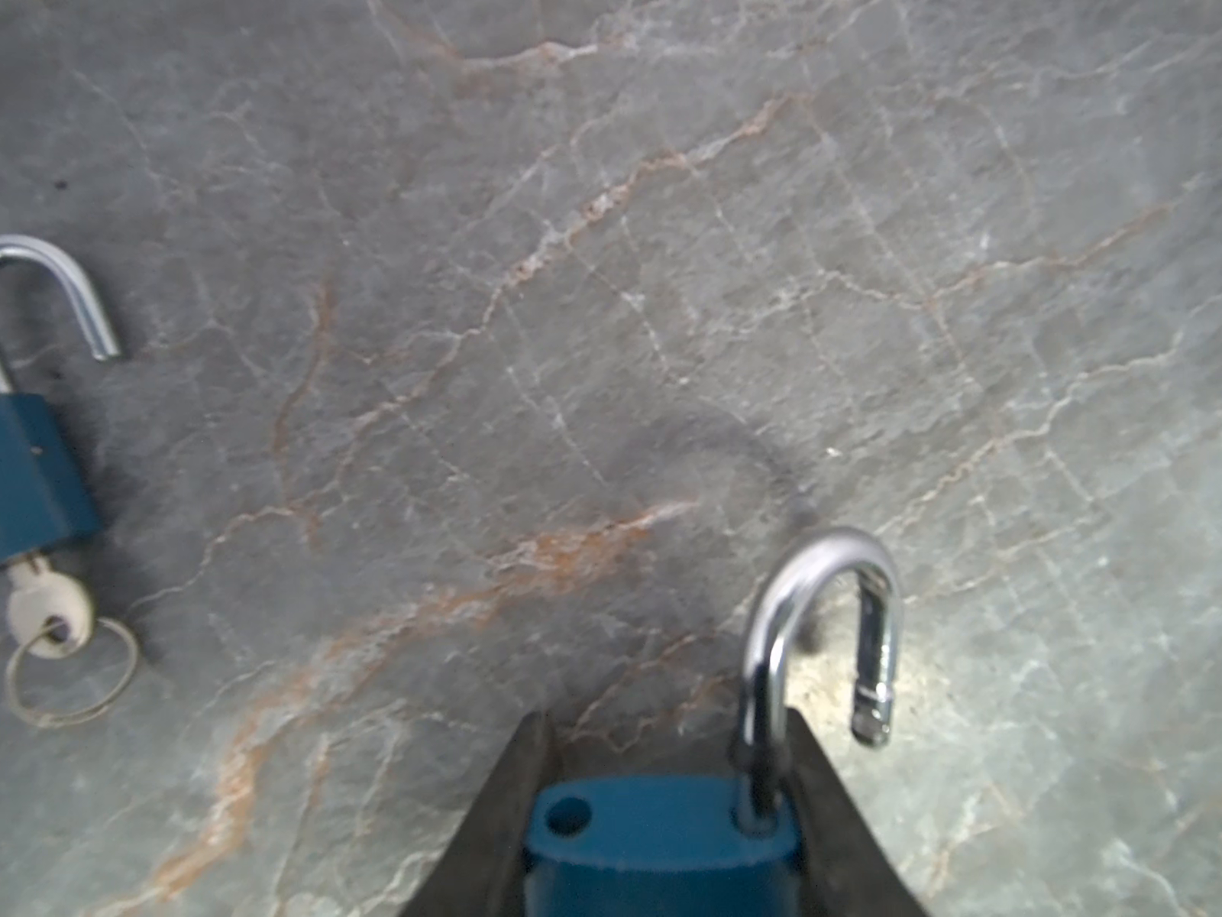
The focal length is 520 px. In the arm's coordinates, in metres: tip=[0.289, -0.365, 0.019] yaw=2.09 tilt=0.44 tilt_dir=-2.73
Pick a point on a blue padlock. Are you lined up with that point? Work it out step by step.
Blue padlock: at (662, 834)
Where the gripper would land: (645, 750)
Offset right in the picture ~ 0.001 m
Offset up in the picture ~ 0.003 m
Picture right, in the arm's axes = (cos(yaw), sin(yaw)) = (cos(2.09), sin(2.09)) = (-0.496, 0.868)
Picture up, in the arm's axes = (-sin(yaw), cos(yaw)) = (-0.868, -0.496)
Move = offset right * picture right + offset up * picture up = 0.001 * (-0.496, 0.868) + 0.003 * (-0.868, -0.496) = (-0.003, -0.001) m
New position = tip + move = (0.289, -0.365) + (-0.003, -0.001) = (0.286, -0.366) m
Length of the move = sqrt((-0.003)**2 + (-0.001)**2) = 0.003 m
Lined up (within 0.02 m)? 0.003 < 0.02, so yes
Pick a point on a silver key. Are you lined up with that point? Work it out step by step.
Silver key: at (55, 608)
Where the gripper would land: (645, 750)
Offset right in the picture ~ -0.104 m
Offset up in the picture ~ 0.026 m
Picture right, in the arm's axes = (cos(yaw), sin(yaw)) = (cos(2.09), sin(2.09)) = (-0.496, 0.868)
Picture up, in the arm's axes = (-sin(yaw), cos(yaw)) = (-0.868, -0.496)
Move = offset right * picture right + offset up * picture up = -0.104 * (-0.496, 0.868) + 0.026 * (-0.868, -0.496) = (0.029, -0.103) m
New position = tip + move = (0.289, -0.365) + (0.029, -0.103) = (0.318, -0.468) m
Length of the move = sqrt(0.029**2 + (-0.103)**2) = 0.107 m
Lined up (within 0.02 m)? 0.107 >= 0.02, so no
